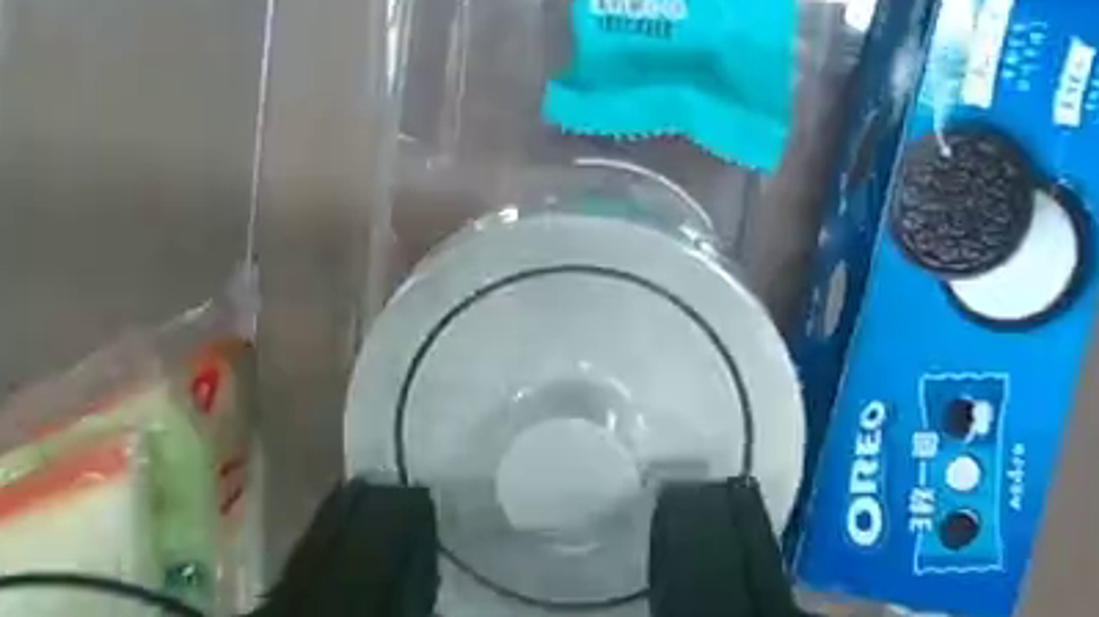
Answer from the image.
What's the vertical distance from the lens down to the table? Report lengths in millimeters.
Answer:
Approx. 349 mm
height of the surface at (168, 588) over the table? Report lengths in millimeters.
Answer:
Approx. 184 mm
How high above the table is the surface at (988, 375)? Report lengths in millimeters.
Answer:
Approx. 84 mm
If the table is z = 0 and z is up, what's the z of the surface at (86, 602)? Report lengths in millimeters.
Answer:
Approx. 192 mm
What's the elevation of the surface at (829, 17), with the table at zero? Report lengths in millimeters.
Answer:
Approx. 0 mm
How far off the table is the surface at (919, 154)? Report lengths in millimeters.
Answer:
Approx. 83 mm
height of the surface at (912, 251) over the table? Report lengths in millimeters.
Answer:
Approx. 83 mm
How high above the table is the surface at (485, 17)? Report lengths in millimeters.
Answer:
Approx. 0 mm
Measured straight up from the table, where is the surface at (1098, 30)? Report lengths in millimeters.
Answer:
Approx. 83 mm
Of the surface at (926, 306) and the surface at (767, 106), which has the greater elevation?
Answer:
The surface at (767, 106)
